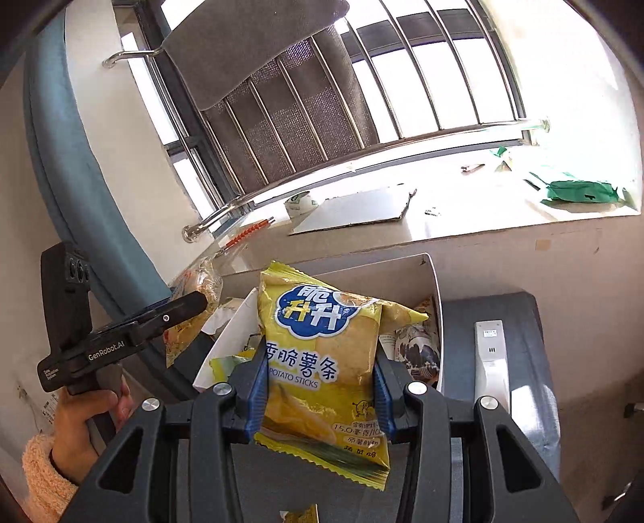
**Question:** How much greater is the camera distance to pixel column 393, row 138 than to the yellow potato-stick bag at column 318, row 362 (inches)? Number only.
**Answer:** 21.4

**Question:** How much greater is the camera distance to pixel column 186, row 254 than to pixel column 184, row 316 (inches)? Number only.
**Answer:** 24.3

**Question:** How much greater is the camera distance to pixel column 152, row 268 than to pixel column 290, row 332 (inches)? Number only.
**Answer:** 19.4

**Question:** How much greater is the camera distance to pixel column 194, row 258 than to pixel column 436, row 370 (inches)? Number only.
**Answer:** 24.8

**Question:** what's the real distance pixel column 194, row 258 to the yellow potato-stick bag at column 318, row 362
In inches, please. Number only.
**Answer:** 34.1

**Question:** How long would a straight line from pixel column 436, row 370 to pixel column 186, row 254 be (inches)? Number only.
**Answer:** 33.3

**Question:** dist pixel column 393, row 138 to pixel column 184, row 316 (inches)? Number only.
**Answer:** 28.9

